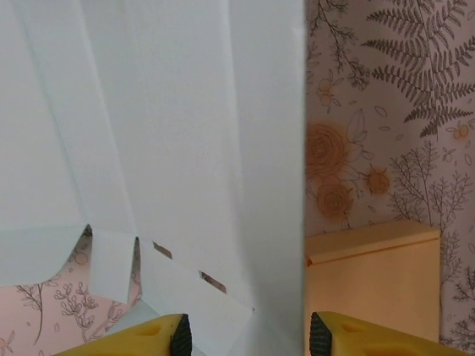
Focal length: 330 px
**I'm the arm. In my wrist camera, how far is the paper box located at (144,127) above or below where I'm pointing?**
up by 1.5 in

**The paper box located at (144,127), left of the hand or right of it?**
left

**In the direction the gripper is pointing, how far off is the paper box located at (144,127)?**
3.5 in

